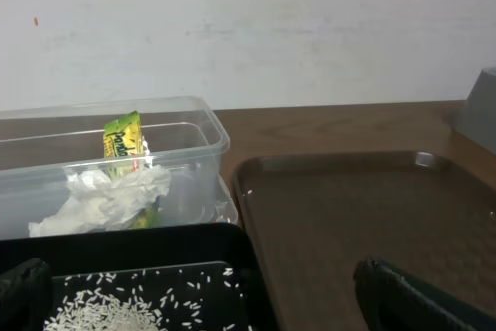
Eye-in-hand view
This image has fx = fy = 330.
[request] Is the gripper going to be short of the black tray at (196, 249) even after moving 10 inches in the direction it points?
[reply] No
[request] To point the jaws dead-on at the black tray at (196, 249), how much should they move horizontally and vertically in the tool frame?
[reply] 0.2 inches left / 5.2 inches down
